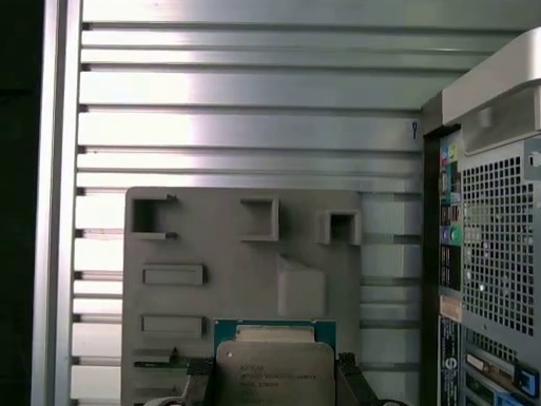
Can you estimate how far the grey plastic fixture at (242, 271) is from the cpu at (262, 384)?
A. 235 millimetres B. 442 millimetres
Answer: A
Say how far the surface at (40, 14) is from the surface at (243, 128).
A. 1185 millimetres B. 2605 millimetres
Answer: A
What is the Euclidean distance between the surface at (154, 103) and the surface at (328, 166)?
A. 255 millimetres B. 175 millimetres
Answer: B
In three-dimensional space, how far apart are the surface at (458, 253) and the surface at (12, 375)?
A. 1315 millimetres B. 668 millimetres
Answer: A
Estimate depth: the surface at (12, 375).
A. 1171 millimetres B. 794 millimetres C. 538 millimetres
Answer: A
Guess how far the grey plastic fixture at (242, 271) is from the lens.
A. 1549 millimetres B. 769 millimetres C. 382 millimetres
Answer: C
